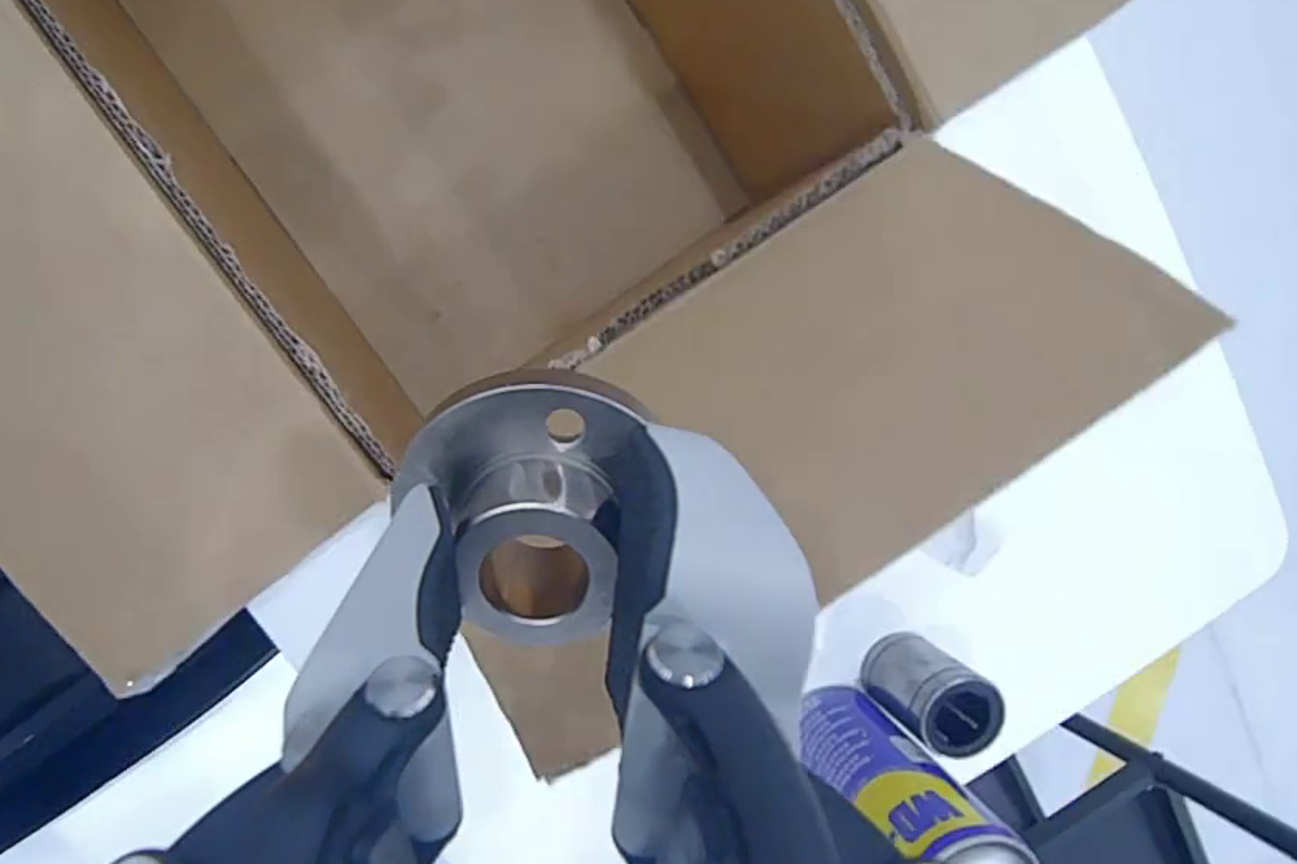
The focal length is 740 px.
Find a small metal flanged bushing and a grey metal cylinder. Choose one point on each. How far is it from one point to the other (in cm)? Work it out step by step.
Small metal flanged bushing: at (513, 454), depth ≈ 12.6 cm
Grey metal cylinder: at (946, 703), depth ≈ 42.4 cm
Offset across the image ≈ 26.6 cm
Depth offset = 42.4 - 12.6 = 29.8 cm
Distance = √(offset across the image² + depth offset²) = √(26.6² + 29.8²) = 39.9 cm
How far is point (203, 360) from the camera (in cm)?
24.9
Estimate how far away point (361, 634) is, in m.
0.097
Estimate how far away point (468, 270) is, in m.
0.401
